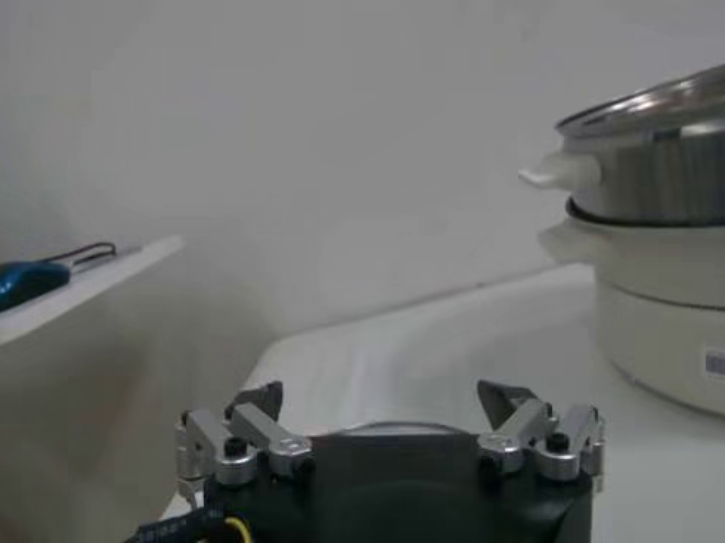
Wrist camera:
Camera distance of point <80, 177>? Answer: 74.5 cm
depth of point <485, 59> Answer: 65.4 cm
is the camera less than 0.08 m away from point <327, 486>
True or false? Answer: false
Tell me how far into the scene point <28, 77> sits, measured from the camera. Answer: 70.8 cm
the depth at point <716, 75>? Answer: 47.0 cm
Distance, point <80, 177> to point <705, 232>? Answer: 79.5 cm
